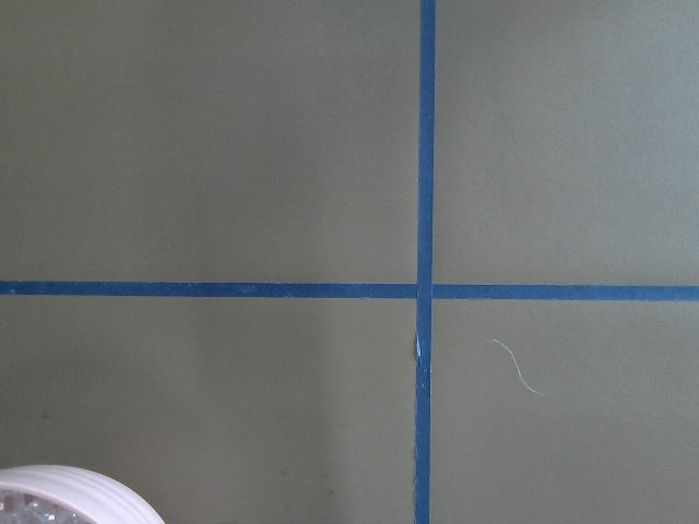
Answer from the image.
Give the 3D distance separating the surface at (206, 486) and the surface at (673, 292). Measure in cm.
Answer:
Around 34 cm
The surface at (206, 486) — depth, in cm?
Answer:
Around 35 cm
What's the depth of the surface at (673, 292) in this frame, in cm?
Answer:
Around 33 cm
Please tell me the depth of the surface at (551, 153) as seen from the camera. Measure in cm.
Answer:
Around 33 cm
